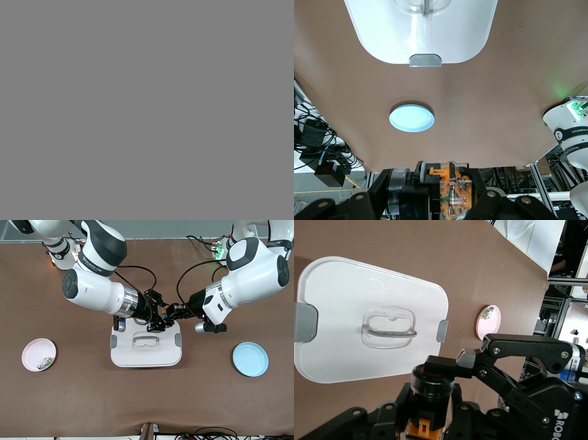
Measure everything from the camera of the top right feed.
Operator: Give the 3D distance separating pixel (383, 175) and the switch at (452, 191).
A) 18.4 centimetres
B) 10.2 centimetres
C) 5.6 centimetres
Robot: C) 5.6 centimetres
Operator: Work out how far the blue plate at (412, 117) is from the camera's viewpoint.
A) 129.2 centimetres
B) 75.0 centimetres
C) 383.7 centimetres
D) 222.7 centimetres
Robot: B) 75.0 centimetres
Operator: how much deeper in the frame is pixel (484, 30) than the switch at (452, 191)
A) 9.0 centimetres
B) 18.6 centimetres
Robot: B) 18.6 centimetres
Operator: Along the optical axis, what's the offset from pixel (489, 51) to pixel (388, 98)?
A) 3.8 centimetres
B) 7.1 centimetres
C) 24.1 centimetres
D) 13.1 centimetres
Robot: D) 13.1 centimetres
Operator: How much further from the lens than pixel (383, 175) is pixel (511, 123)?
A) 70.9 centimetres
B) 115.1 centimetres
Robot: A) 70.9 centimetres
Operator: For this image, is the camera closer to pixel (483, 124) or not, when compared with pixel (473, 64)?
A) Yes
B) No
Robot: B) No
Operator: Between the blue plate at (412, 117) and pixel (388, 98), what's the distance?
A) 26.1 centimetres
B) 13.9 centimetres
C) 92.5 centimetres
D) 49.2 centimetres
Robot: B) 13.9 centimetres
